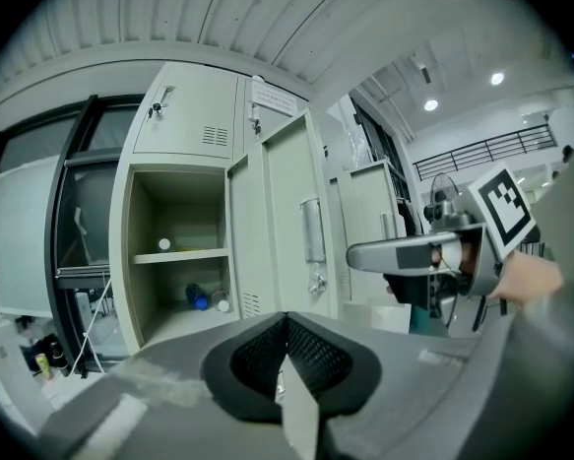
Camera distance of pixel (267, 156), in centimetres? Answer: Maybe 27.2 cm.
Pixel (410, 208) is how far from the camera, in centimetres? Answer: Roughly 171.2 cm.
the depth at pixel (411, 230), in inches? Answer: Roughly 65.0 in from the viewpoint.
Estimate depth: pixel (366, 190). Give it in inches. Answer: The camera is 15.9 in from pixel (366, 190).
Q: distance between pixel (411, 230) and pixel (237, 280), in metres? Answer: Around 2.199 m.
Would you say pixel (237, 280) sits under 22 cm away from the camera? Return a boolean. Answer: False
